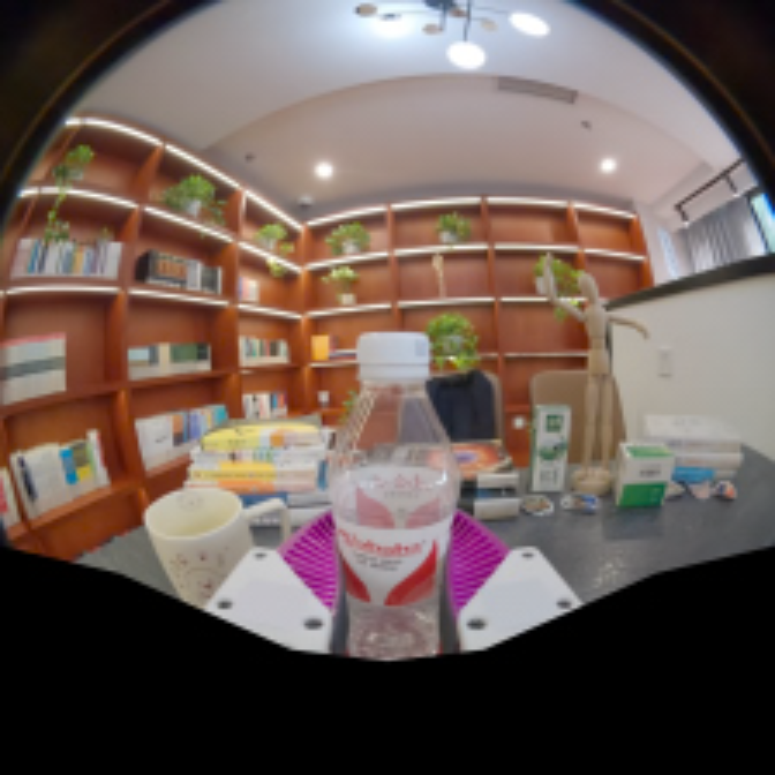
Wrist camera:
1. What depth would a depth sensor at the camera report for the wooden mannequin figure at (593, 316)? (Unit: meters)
0.359 m
